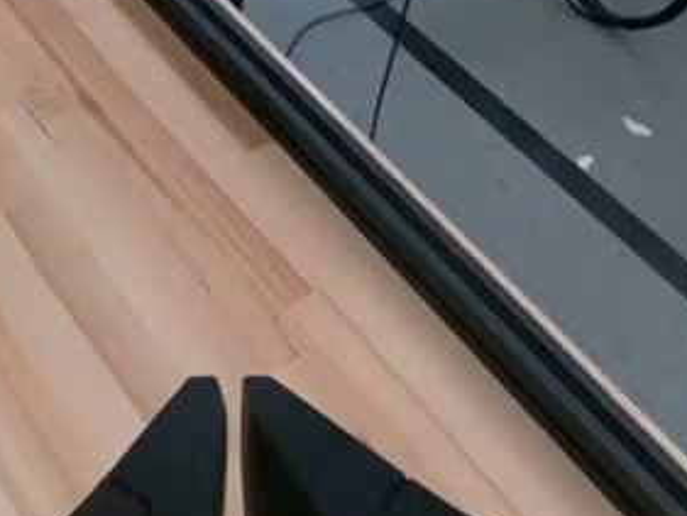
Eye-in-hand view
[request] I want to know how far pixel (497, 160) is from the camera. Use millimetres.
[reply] 1633
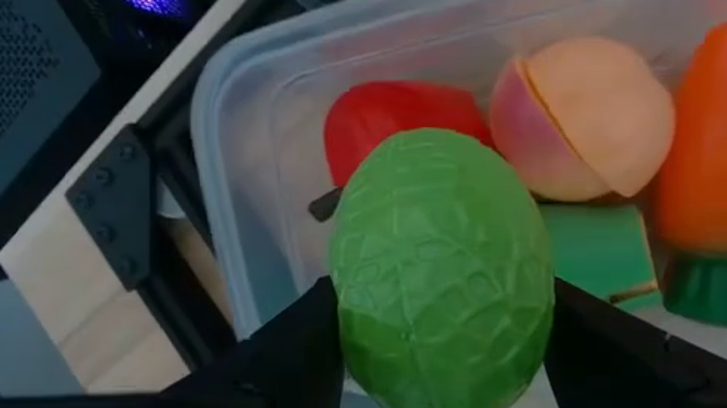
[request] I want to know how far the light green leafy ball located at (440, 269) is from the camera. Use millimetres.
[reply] 78
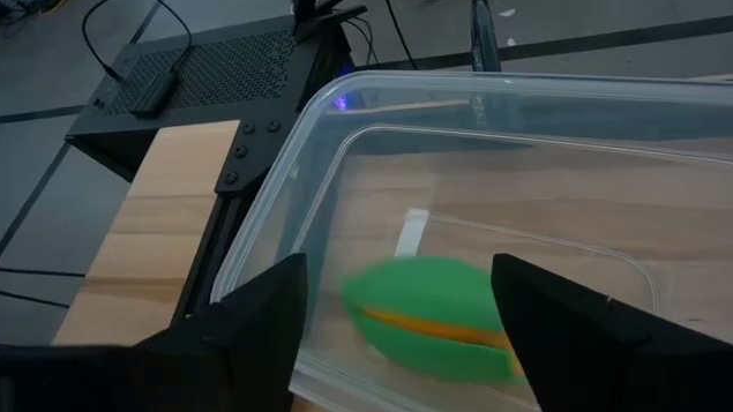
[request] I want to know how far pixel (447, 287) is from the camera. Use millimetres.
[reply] 179
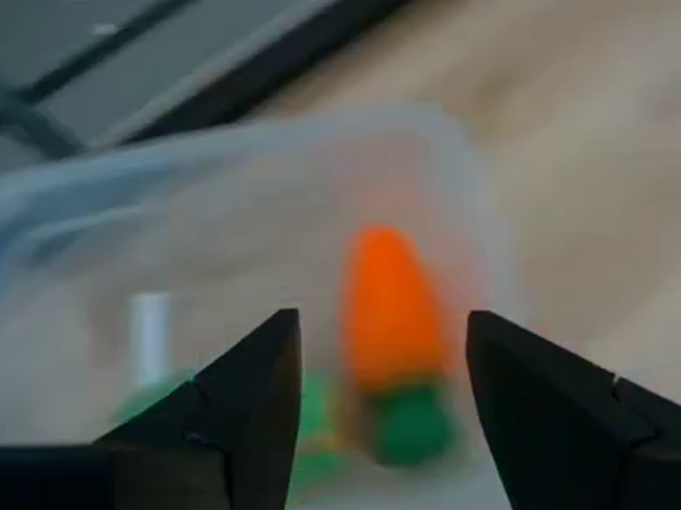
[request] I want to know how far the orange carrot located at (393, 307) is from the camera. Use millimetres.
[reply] 202
